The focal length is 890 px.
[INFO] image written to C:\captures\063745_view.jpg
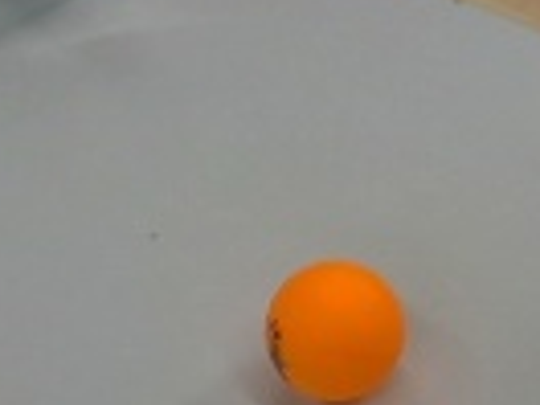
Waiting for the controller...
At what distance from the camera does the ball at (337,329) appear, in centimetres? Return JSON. {"estimate_cm": 23.7}
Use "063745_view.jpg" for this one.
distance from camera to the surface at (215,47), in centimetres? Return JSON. {"estimate_cm": 41.0}
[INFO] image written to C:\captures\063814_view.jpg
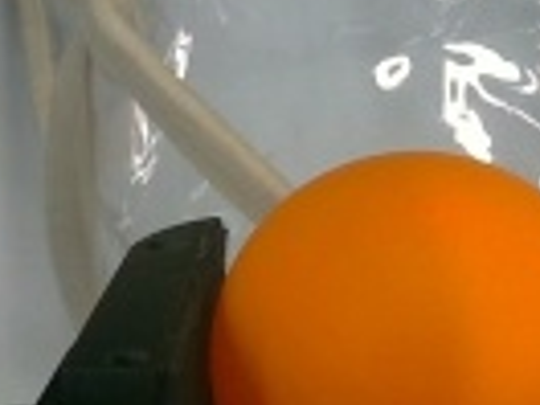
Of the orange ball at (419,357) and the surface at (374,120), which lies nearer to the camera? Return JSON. {"estimate": "orange ball at (419,357)"}
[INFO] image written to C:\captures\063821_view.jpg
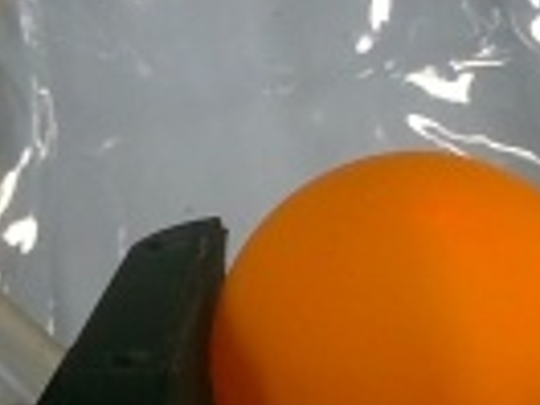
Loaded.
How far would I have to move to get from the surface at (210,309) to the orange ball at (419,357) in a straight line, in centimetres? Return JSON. {"estimate_cm": 2.5}
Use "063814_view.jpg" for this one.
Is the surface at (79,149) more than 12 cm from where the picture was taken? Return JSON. {"estimate": true}
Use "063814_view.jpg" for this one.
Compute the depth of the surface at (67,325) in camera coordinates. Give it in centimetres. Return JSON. {"estimate_cm": 32.8}
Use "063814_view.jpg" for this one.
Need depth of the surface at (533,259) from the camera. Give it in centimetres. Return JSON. {"estimate_cm": 8.7}
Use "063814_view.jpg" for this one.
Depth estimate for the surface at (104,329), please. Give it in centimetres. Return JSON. {"estimate_cm": 8.4}
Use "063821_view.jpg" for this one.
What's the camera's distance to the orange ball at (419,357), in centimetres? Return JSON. {"estimate_cm": 8.1}
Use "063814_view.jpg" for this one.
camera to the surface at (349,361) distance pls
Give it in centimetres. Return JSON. {"estimate_cm": 8.3}
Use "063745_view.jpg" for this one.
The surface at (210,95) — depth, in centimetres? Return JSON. {"estimate_cm": 38.1}
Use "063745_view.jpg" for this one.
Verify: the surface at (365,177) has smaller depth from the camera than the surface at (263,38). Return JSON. {"estimate": true}
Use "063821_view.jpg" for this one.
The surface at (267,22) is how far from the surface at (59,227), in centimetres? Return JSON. {"estimate_cm": 10.7}
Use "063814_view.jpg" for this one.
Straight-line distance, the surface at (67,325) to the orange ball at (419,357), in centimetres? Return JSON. {"estimate_cm": 26.4}
